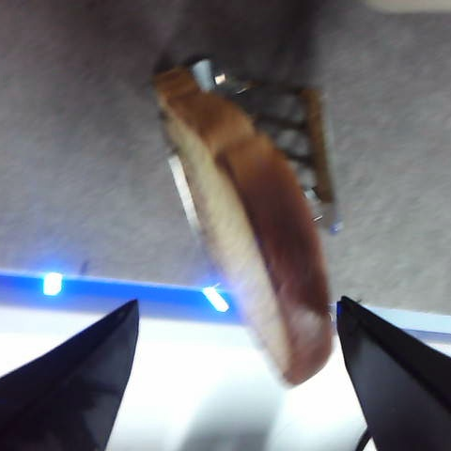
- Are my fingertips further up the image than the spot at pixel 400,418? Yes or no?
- Yes.
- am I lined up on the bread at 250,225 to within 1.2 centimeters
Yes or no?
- No.
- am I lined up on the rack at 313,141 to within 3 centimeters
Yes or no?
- No.
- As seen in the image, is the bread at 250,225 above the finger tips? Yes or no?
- Yes.
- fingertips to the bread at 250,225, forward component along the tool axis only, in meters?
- 0.026 meters.
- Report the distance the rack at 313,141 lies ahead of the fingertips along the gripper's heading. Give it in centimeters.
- 17.1 centimeters.
